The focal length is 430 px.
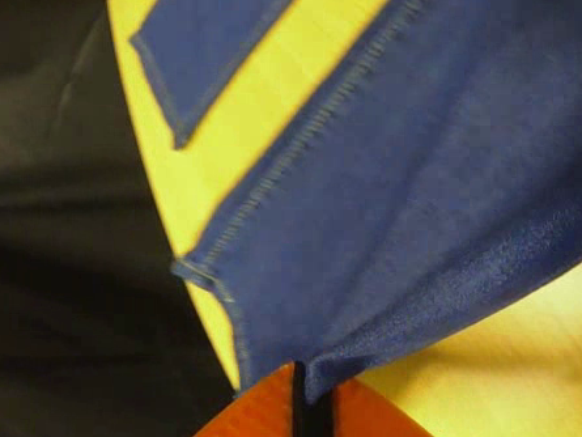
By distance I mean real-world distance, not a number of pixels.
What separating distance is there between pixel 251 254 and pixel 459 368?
138mm

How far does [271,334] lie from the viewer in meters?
0.23

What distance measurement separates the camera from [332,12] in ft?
0.73

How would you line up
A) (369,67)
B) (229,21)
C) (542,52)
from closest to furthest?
(542,52), (369,67), (229,21)

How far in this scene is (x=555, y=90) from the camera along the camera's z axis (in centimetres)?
13.0

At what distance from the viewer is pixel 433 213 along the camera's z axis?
0.545 ft

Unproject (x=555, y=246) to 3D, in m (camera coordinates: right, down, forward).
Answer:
(0.096, 0.013, 0.131)

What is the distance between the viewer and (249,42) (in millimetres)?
272

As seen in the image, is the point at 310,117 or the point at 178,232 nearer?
the point at 310,117

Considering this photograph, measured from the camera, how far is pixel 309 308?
21.1 centimetres

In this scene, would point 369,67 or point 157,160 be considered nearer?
point 369,67

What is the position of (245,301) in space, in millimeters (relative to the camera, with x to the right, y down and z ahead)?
(-28, 57, 246)

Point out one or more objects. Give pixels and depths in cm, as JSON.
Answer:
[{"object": "dark blue denim jeans", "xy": [519, 94], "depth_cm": 14.2}]

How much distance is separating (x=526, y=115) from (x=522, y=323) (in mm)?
93

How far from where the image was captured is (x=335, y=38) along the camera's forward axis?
0.726 ft

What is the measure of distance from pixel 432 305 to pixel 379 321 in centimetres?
2.7

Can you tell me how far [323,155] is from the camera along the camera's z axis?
216 millimetres

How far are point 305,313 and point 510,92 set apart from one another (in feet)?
0.51
